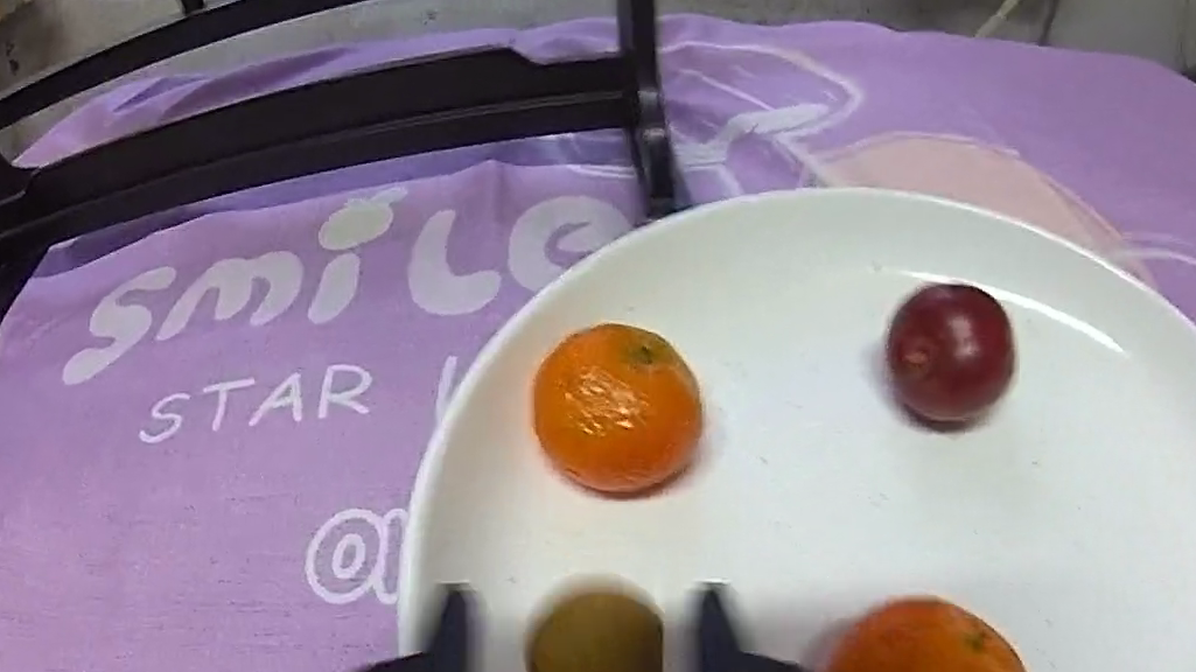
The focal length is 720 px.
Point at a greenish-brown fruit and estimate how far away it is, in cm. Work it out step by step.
Location: (598, 660)
Edge pixels: (525, 657), (663, 660)
Size in the image = √((663 - 525)² + (660 - 657)²) = 138 px
Real size ≈ 2.4 cm
Depth = focal length · real size / size in the image = 720 · 2.4 / 138 = 12.5 cm
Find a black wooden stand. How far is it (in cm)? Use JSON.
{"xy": [312, 130], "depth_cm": 26.5}
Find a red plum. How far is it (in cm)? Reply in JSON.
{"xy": [950, 354], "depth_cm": 17.2}
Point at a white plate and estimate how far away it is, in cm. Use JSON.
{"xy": [1117, 503], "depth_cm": 16.8}
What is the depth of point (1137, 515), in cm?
16.4
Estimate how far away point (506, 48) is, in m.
0.25
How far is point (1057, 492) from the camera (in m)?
0.17
